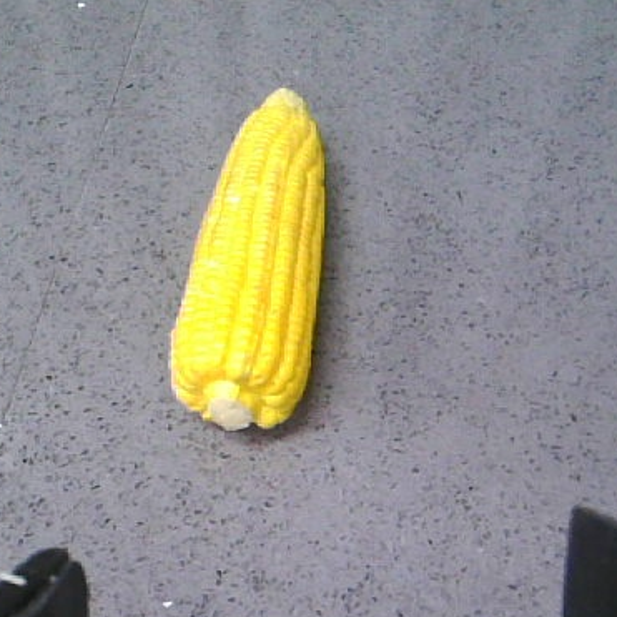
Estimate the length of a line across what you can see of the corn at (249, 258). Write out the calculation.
True span: about 4.8 cm
Edges: (195, 252), (319, 266)
Apparent span = sqrt((319 - 195)^2 + (266 - 252)^2) = 125 px
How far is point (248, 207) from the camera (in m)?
0.31
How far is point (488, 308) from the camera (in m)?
0.35
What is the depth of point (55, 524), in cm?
28.3
